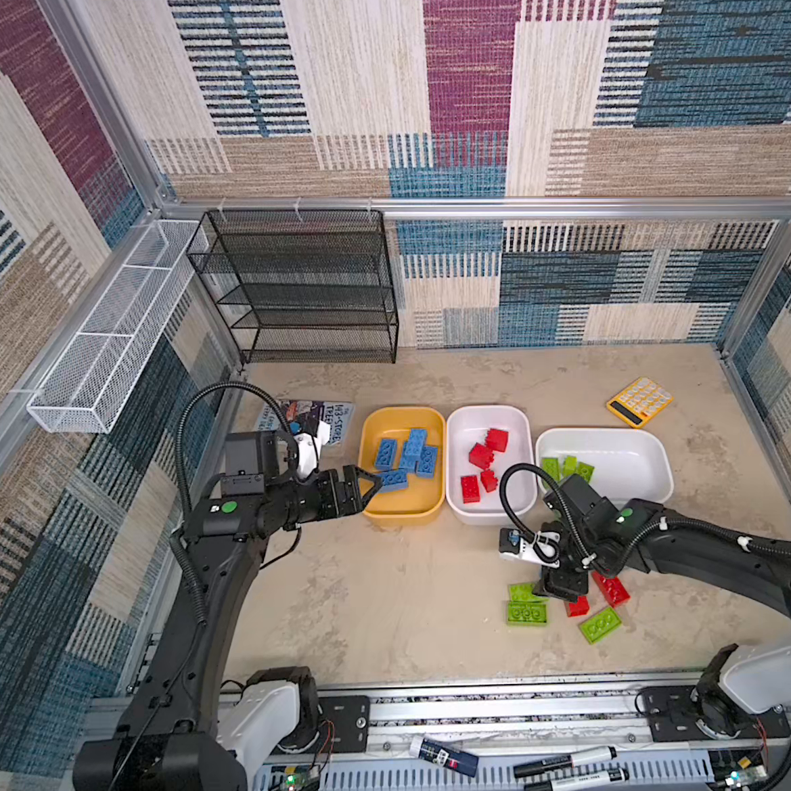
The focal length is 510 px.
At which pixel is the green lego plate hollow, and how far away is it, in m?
(518, 614), 0.831 m
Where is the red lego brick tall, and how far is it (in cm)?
(496, 440), 103.9 cm
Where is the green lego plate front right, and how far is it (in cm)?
(602, 624), 82.9 cm
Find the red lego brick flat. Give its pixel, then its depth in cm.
(473, 486), 97.5 cm
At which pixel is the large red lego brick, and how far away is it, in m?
(482, 457), 1.017 m
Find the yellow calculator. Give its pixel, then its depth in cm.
(640, 400), 112.6 cm
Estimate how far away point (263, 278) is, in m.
1.11
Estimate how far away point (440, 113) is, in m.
0.86
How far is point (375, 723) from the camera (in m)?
0.75
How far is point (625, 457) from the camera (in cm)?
102.2
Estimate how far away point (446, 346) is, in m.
1.26
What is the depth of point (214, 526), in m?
0.53
